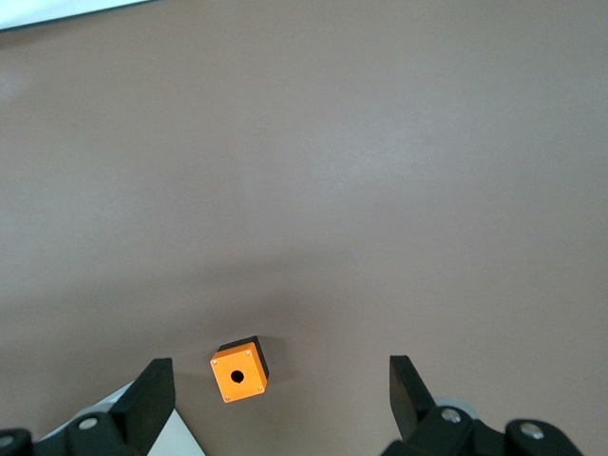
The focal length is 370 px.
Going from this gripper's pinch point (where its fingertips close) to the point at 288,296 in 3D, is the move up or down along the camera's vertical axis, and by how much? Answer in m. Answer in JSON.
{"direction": "down", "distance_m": 0.060}

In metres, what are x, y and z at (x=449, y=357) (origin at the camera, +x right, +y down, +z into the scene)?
(0.255, 0.228, 0.651)

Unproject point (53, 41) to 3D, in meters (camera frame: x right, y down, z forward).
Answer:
(-0.436, -0.325, 0.629)

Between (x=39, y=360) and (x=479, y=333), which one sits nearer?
(x=479, y=333)

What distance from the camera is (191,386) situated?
2.232 feet

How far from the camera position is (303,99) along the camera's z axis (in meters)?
0.621

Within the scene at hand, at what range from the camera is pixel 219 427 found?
27.01 inches

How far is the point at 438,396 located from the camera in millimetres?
659

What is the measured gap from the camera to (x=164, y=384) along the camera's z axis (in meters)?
0.142

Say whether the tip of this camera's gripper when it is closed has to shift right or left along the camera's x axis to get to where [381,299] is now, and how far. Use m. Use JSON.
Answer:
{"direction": "right", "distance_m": 0.143}

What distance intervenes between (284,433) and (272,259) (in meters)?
0.330

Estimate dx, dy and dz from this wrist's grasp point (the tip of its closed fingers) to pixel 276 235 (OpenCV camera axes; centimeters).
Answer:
(-4.1, -5.0, 48.2)

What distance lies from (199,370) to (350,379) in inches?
10.95

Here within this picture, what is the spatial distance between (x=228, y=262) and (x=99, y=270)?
0.791 ft

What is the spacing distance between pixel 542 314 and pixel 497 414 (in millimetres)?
198

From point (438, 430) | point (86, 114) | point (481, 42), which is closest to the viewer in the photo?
point (438, 430)

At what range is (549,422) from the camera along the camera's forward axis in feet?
2.140

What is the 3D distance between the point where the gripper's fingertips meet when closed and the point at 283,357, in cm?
53.3

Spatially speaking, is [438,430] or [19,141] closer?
[438,430]

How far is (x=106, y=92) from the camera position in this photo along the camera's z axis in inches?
25.01

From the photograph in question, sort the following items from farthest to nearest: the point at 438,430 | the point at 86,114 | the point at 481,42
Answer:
the point at 86,114
the point at 481,42
the point at 438,430

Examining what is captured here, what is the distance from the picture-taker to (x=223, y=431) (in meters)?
0.687

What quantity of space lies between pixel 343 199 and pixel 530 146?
32.4 centimetres

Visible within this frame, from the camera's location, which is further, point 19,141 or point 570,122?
point 19,141

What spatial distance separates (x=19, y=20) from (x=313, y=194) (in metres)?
0.561

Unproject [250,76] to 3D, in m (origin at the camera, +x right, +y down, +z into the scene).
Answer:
(-0.095, -0.260, 0.621)

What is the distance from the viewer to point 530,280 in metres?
0.630
